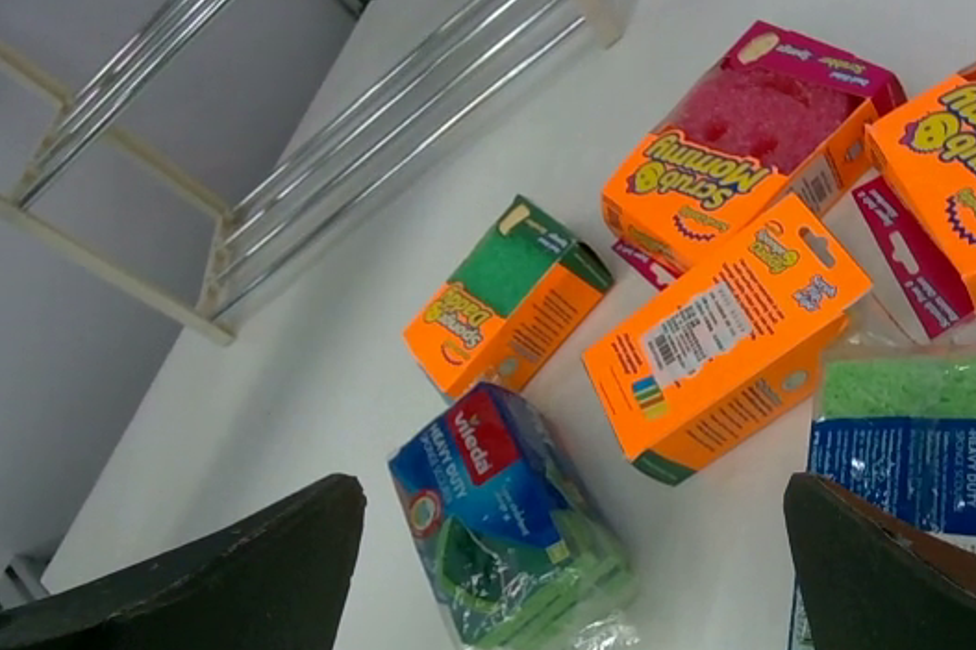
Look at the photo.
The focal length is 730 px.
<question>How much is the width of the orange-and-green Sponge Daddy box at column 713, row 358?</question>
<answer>8.1 cm</answer>
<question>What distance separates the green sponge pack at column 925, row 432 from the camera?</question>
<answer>24.9 cm</answer>
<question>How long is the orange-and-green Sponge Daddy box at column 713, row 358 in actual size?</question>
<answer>13.0 cm</answer>
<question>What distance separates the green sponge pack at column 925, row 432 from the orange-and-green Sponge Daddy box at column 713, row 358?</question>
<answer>10.4 cm</answer>
